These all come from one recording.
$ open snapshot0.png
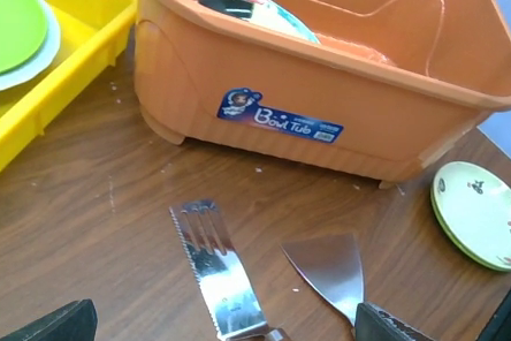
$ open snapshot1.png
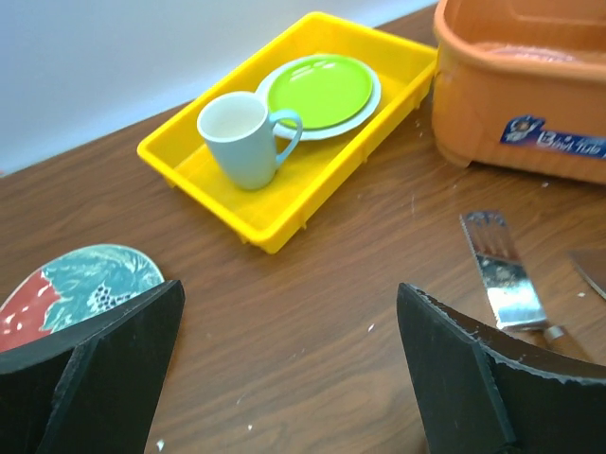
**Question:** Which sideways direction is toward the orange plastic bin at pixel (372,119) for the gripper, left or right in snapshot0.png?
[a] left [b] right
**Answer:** [b]

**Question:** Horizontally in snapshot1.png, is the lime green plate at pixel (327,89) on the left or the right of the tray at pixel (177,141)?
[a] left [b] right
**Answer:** [b]

